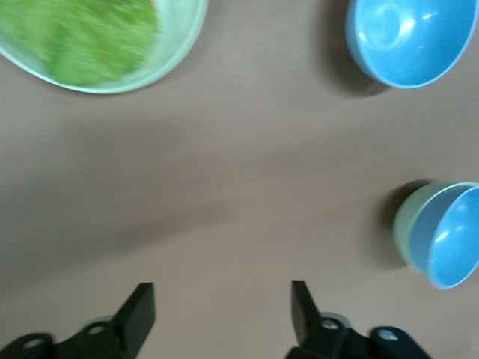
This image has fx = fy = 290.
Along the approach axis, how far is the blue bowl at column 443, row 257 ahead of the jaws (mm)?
About 232 millimetres.
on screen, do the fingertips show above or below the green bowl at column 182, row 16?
The fingertips appear below the green bowl at column 182, row 16 in the shot.
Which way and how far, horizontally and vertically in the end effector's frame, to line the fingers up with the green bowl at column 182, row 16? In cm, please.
Go 4.6 centimetres to the left and 20.9 centimetres up.
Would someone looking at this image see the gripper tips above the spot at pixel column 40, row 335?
Yes.
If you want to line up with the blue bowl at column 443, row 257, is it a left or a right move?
The blue bowl at column 443, row 257? right.
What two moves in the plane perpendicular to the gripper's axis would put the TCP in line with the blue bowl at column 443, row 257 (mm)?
The in-plane displacement from the gripper axis to the blue bowl at column 443, row 257 amounts to 291 millimetres to the right and 63 millimetres down.
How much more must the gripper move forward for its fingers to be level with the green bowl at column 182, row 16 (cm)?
Still 12.6 centimetres.
